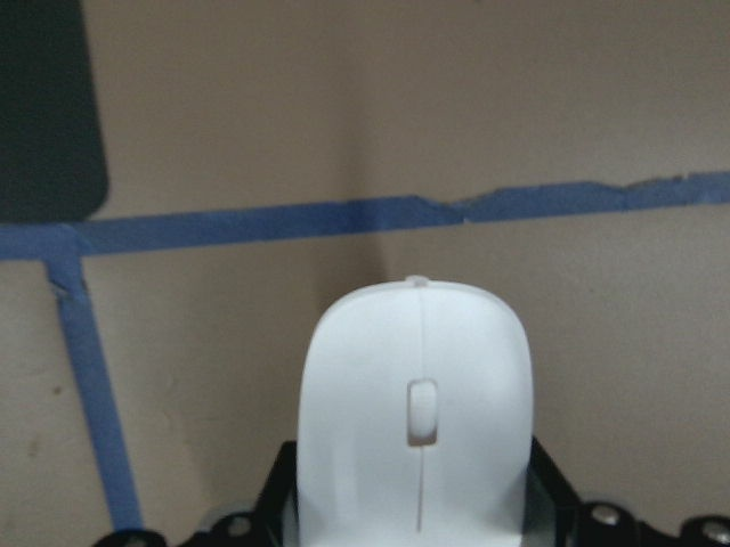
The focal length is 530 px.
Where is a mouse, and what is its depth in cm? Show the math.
Location: (414, 435)
Opposite edges: (299, 411), (532, 411)
Apparent size = 532 - 299 = 233 px
Actual size: about 5.8 cm
Distance = focal length * actual size / apparent size = 530 * 5.8 / 233 = 13.2 cm
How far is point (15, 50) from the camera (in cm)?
13.0
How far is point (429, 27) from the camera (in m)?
0.140
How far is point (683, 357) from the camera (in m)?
0.180
